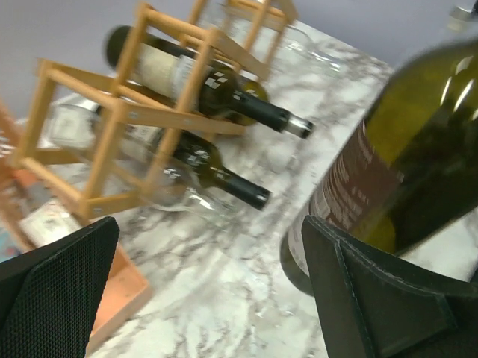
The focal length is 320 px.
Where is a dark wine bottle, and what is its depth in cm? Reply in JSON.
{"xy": [438, 149], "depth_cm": 15.5}
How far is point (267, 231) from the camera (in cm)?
49.0
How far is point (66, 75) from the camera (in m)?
0.33
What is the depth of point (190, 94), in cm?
39.2
